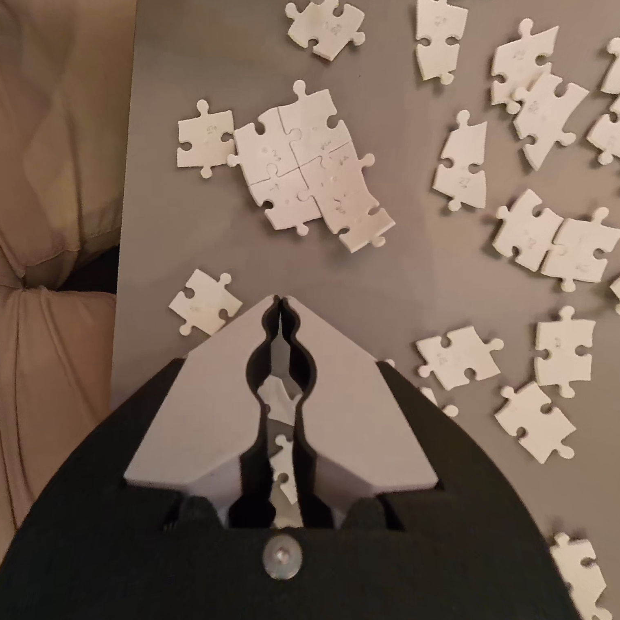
Tell me how far into the scene the point at (208,205) sits, measured from the camera. (in centimetres)
17.2 centimeters
Need depth of the point at (233,109) from the camera. (in centimetres)
17.5 centimeters
I need to know which is nearer the camera, the point at (361,407) or the point at (397,16).
the point at (361,407)
In this picture, how far from the camera is the point at (509,83), in centimetres?
17.5 centimeters
